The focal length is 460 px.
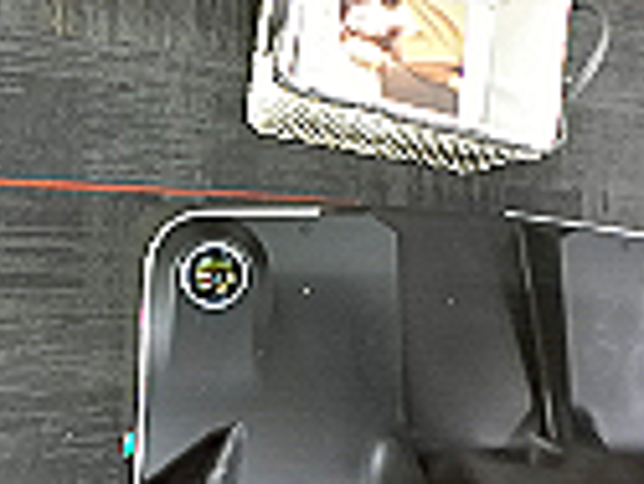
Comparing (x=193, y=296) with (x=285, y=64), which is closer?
(x=193, y=296)

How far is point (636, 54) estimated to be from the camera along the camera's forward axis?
0.90 metres

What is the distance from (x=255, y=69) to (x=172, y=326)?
402 mm

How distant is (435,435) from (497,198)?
1.557 ft

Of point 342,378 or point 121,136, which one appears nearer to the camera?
point 342,378

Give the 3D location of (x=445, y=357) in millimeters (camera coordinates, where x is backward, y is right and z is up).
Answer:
(-473, 125, -118)

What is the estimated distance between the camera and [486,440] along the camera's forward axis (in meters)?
0.47

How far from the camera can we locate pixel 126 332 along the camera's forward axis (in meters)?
0.60

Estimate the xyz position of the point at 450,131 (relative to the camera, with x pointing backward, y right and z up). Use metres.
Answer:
(-0.584, 0.159, 0.137)

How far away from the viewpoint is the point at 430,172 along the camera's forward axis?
75.7 cm

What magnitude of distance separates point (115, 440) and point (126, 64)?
0.50 metres

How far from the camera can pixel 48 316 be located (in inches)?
22.33

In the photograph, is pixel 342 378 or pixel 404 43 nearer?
pixel 342 378

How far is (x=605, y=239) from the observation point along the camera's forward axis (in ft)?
1.72

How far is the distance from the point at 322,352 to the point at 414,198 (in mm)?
414

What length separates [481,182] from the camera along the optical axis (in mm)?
791

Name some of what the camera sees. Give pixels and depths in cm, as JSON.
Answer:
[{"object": "basket", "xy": [425, 64], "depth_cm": 63.0}]

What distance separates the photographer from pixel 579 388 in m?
0.48
